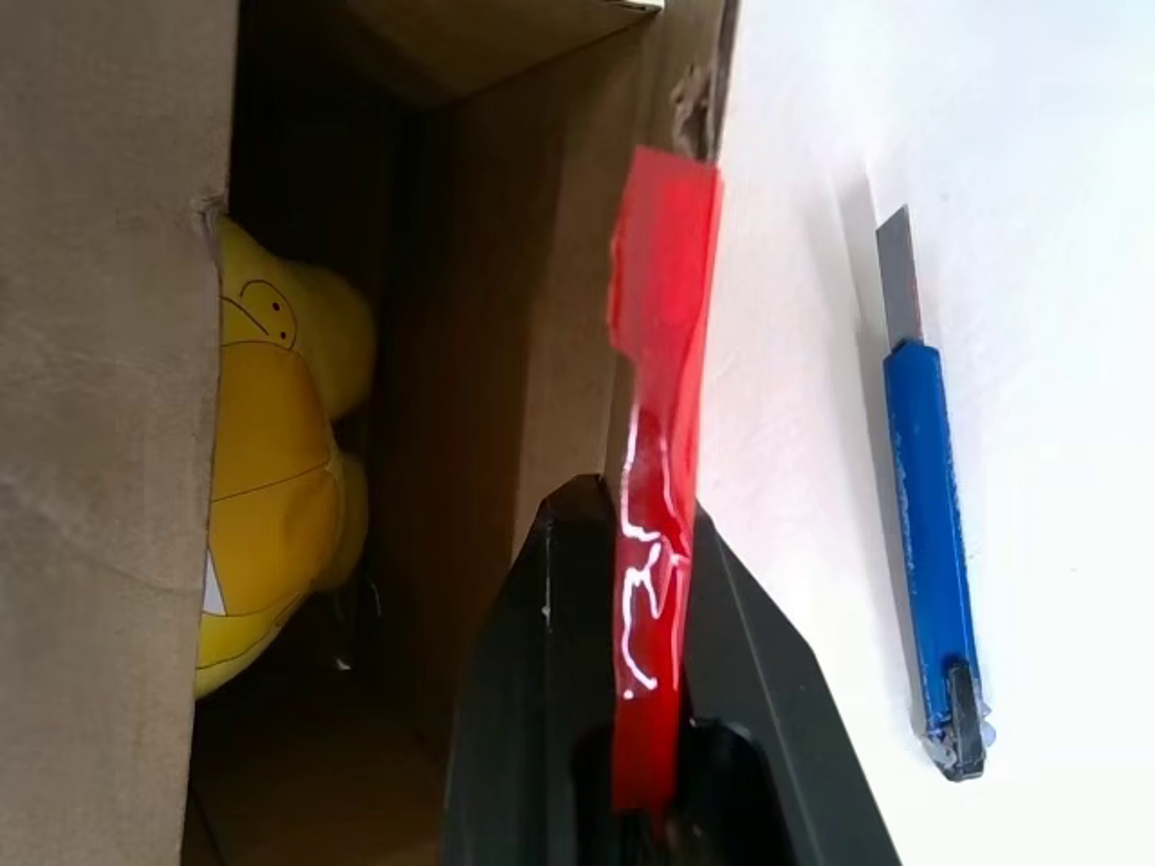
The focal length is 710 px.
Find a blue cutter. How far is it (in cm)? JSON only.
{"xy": [960, 735], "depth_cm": 18.3}
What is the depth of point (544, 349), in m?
0.116
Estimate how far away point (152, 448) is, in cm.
6.6
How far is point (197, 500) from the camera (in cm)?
6.8
